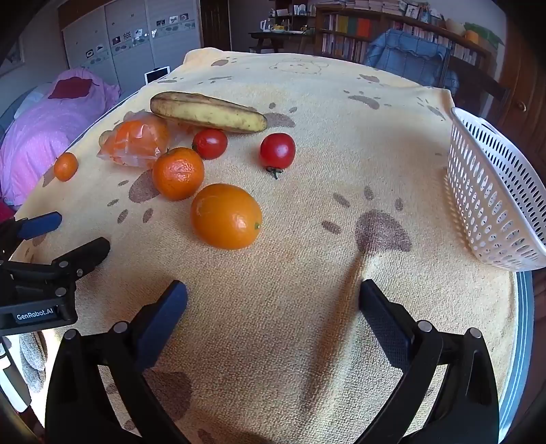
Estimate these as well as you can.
Estimate the true distance between the blanket located at (x=272, y=353) and the orange located at (x=226, y=216). A rough figure will do. Spell it out.
Answer: three inches
What's the z-distance of the orange located at (x=226, y=216) from the camera? A rough figure will do. Spell it out.
Answer: four inches
